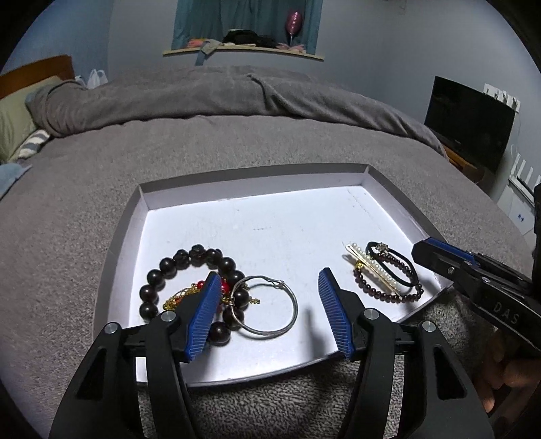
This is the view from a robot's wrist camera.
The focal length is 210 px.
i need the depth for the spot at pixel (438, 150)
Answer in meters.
0.597 meters.
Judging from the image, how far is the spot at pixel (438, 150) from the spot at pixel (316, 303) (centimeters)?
85.7 centimeters.
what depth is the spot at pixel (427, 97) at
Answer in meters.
1.177 meters.
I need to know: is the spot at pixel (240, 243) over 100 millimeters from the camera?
Yep.
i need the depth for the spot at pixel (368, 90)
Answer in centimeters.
185.9 centimeters.
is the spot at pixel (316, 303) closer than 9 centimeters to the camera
Nope.
